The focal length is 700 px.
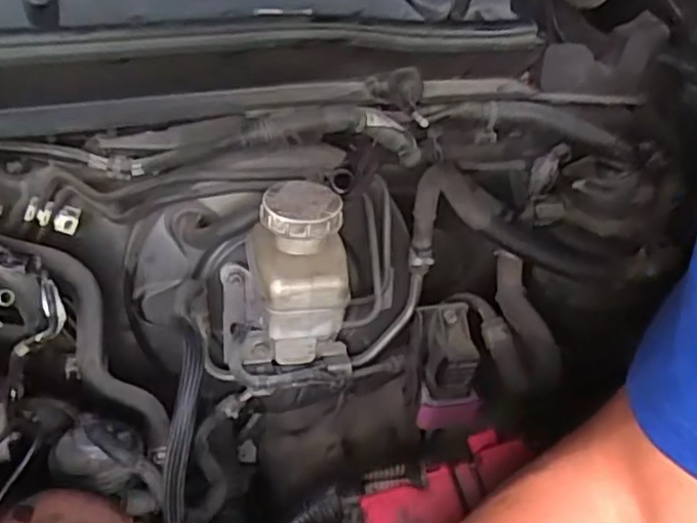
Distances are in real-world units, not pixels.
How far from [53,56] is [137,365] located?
0.357m

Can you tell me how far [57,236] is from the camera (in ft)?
2.065

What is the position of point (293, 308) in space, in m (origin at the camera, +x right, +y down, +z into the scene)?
(-0.037, 0.031, 0.467)

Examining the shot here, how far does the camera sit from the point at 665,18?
2.065 ft

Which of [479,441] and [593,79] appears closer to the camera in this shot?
[479,441]

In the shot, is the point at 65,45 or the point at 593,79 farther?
the point at 593,79

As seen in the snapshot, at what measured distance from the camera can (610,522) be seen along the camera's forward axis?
28.6 centimetres

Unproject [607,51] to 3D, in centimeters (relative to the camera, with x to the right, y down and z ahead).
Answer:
(22.5, -18.3, 63.4)

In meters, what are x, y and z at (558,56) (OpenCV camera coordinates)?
(0.176, -0.172, 0.608)

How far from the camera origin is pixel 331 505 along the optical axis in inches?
21.76

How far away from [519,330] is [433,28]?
0.247 meters

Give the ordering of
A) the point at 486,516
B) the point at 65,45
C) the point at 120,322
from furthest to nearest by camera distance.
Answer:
the point at 120,322 → the point at 65,45 → the point at 486,516

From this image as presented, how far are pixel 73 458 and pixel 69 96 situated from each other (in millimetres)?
286

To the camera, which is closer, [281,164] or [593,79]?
[281,164]

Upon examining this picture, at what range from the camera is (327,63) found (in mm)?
557

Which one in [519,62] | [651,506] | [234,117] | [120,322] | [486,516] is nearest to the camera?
[651,506]

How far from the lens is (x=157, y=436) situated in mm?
656

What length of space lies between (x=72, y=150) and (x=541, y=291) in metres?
0.396

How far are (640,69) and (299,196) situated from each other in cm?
34.4

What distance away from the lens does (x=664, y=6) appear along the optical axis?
0.632 m

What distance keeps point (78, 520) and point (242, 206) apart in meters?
0.259

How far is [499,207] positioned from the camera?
0.694 m

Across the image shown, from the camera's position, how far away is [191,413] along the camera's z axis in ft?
1.535
